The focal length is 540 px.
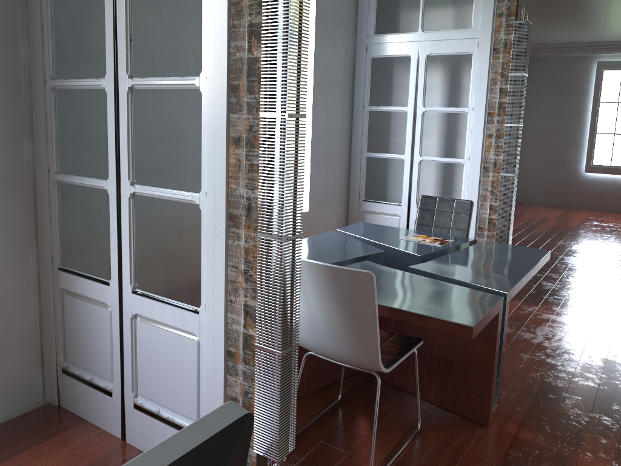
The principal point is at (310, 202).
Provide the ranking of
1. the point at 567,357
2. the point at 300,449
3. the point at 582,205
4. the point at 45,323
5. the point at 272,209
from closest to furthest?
the point at 272,209 → the point at 300,449 → the point at 45,323 → the point at 567,357 → the point at 582,205

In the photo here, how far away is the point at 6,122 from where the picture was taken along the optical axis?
97.5 inches

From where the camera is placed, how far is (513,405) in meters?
2.88

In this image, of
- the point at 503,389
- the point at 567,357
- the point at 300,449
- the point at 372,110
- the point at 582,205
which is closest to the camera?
the point at 300,449

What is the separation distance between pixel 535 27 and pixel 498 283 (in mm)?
6809

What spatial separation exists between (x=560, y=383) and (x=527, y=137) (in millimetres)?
8154

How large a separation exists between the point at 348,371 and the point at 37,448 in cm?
162

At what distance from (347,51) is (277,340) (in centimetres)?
364

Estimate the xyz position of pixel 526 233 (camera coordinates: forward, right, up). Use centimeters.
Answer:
(750, 302, -43)

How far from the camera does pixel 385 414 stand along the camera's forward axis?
2.74 metres

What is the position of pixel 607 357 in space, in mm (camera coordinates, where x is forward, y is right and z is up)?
(3523, 1948, -1015)

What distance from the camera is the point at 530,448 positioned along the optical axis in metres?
2.50

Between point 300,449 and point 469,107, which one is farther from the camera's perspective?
point 469,107

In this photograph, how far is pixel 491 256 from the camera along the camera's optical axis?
3383 millimetres

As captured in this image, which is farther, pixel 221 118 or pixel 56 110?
pixel 56 110

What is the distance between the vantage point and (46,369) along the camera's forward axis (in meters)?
2.73

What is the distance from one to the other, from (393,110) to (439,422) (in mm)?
2935

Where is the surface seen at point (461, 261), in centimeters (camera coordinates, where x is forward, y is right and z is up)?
(325, 91, -35)

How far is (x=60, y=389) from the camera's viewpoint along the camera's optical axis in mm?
2700

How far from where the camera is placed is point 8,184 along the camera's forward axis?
252 cm

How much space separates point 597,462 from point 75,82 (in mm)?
2869

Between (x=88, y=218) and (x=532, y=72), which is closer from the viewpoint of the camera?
(x=88, y=218)

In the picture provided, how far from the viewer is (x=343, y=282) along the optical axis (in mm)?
2088
